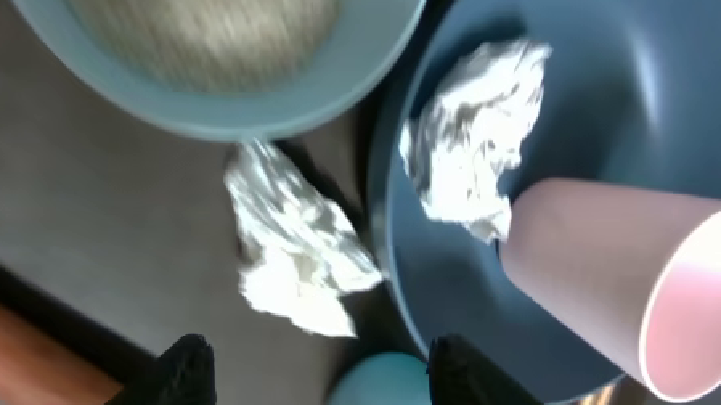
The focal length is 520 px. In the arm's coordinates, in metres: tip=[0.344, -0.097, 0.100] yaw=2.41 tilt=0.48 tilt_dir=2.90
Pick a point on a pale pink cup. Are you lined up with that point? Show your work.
Pale pink cup: at (646, 264)
Where the gripper would land: (191, 204)
Offset right in the picture ≈ 0.133 m
Offset up in the picture ≈ -0.014 m
Picture right, in the arm's axes = (cos(yaw), sin(yaw)) = (cos(2.41), sin(2.41)) = (-0.744, 0.668)
Picture up, in the arm's axes = (-sin(yaw), cos(yaw)) = (-0.668, -0.744)
Move = offset right × picture right + offset up × picture up = 0.133 × (-0.744, 0.668) + (-0.014) × (-0.668, -0.744) = (-0.090, 0.099) m
Goal = tip + move = (0.344, -0.097) + (-0.090, 0.099) = (0.254, 0.002) m
Length of the move = √((-0.090)² + 0.099²) = 0.134 m
Lined up (within 0.02 m)? 0.134 ≥ 0.02, so no
